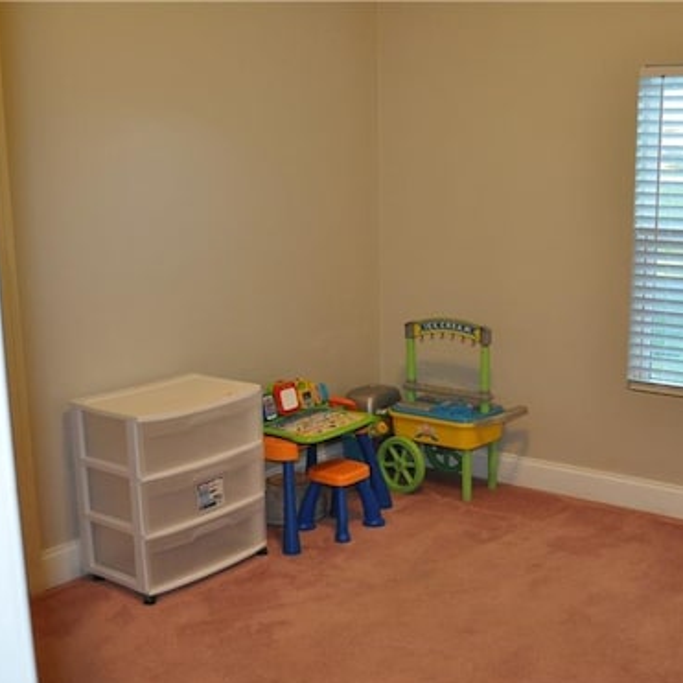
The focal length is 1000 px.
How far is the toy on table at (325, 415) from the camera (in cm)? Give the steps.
Opposite edges: (283, 388), (370, 425)
Actual size ~ 34.3 cm
Apparent size = sqrt((370 - 283)**2 + (425 - 388)**2) = 95 px
Distance from the camera = focal length * actual size / apparent size = 1000 * 34.3 / 95 = 361.1 cm
